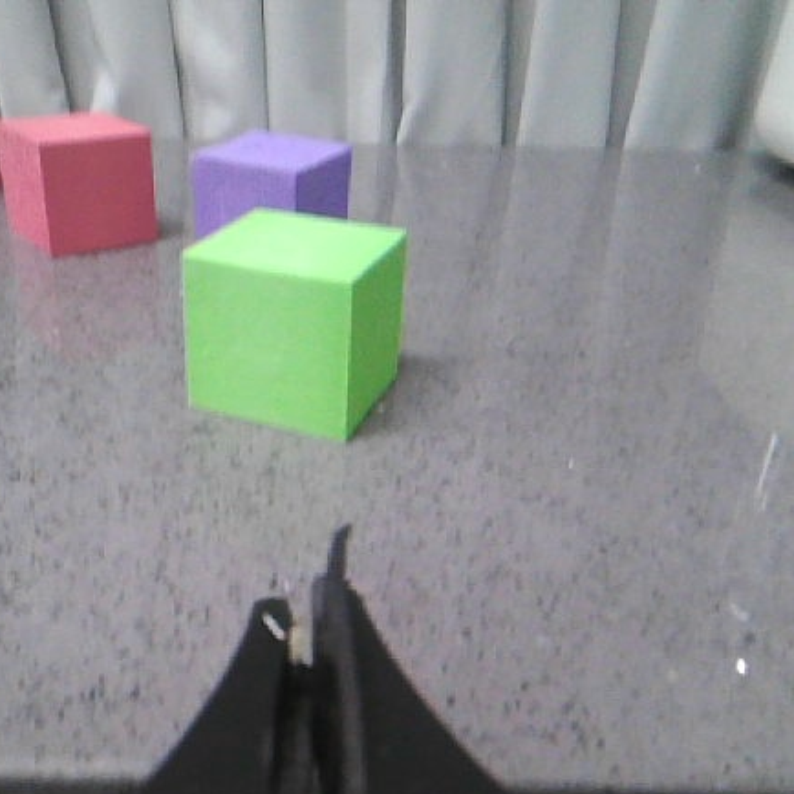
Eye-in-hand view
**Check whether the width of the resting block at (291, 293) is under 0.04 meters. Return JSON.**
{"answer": false}

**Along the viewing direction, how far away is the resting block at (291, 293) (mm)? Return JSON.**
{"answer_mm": 289}

